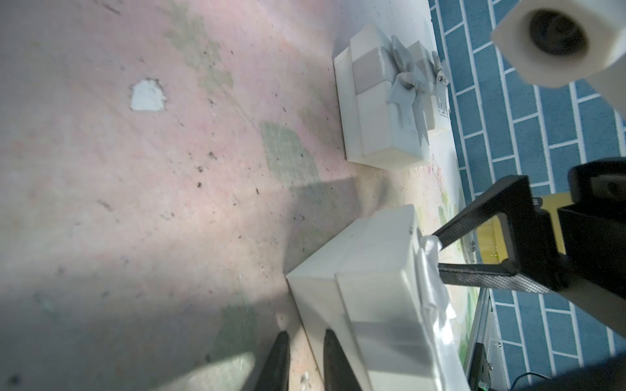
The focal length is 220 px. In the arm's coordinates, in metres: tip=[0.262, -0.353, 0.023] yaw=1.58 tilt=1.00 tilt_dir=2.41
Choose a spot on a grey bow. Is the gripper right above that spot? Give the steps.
Grey bow: pixel (409, 86)
Where the gripper would land: (298, 331)
Offset right in the picture: about 0.062 m
Offset up in the picture: about 0.132 m
Picture right, in the arm's axes = (cos(yaw), sin(yaw)) = (cos(1.58), sin(1.58)) = (-0.009, 1.000)
Picture up, in the arm's axes = (-sin(yaw), cos(yaw)) = (-1.000, -0.009)
Move = offset right * picture right + offset up * picture up = 0.062 * (-0.009, 1.000) + 0.132 * (-1.000, -0.009) = (-0.133, 0.061) m
Goal = tip + move = (0.262, -0.353) + (-0.133, 0.061) = (0.129, -0.292) m
Distance to move = sqrt((-0.133)^2 + 0.061^2) = 0.146 m
Lined up (within 0.02 m)? 0.146 >= 0.02, so no
